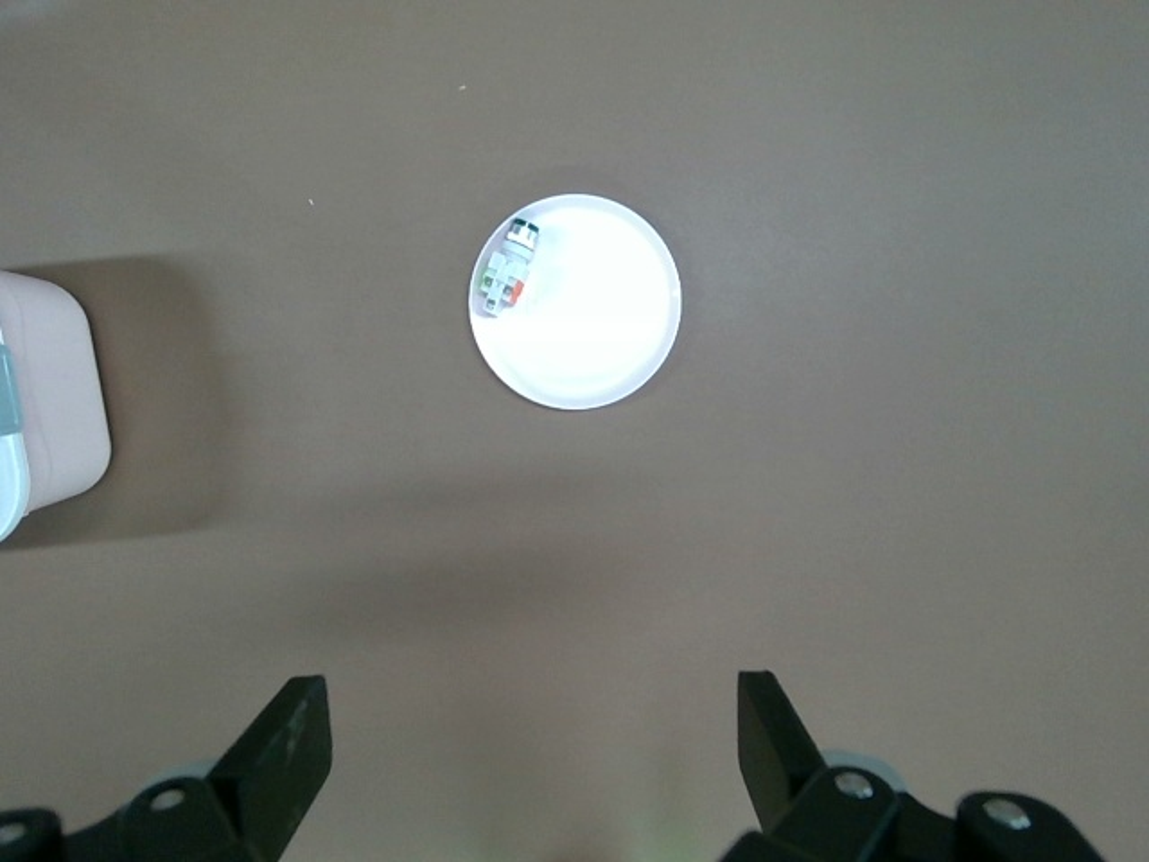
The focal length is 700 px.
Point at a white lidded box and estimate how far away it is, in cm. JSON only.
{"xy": [36, 404], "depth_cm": 54.0}
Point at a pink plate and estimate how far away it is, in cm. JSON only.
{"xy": [591, 322], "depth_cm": 62.0}
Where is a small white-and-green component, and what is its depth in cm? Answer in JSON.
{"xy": [510, 272], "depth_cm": 58.3}
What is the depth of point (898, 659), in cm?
64.7
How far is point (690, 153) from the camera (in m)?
0.602
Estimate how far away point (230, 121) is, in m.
0.610
